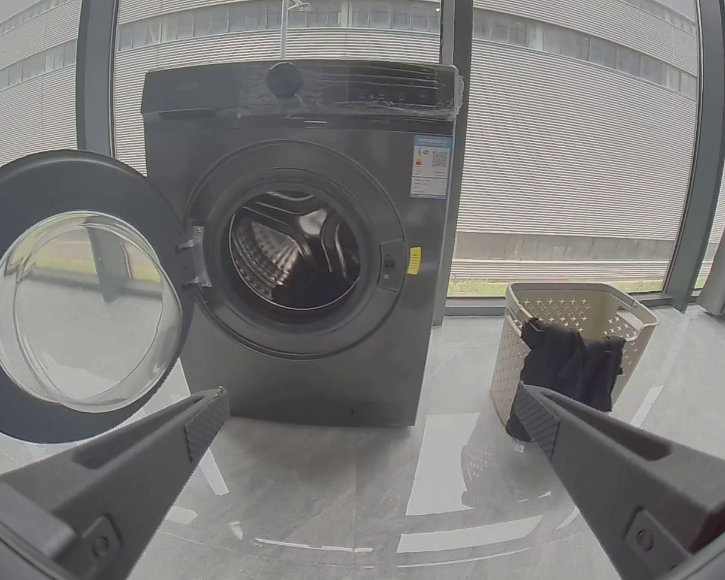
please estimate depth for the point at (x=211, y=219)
around 559 millimeters
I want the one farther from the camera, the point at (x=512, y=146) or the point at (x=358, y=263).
the point at (x=512, y=146)
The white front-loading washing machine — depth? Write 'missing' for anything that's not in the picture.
missing
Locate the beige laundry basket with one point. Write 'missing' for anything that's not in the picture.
(x=617, y=303)
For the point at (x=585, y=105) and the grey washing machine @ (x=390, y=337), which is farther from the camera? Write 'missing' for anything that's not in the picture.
the point at (x=585, y=105)
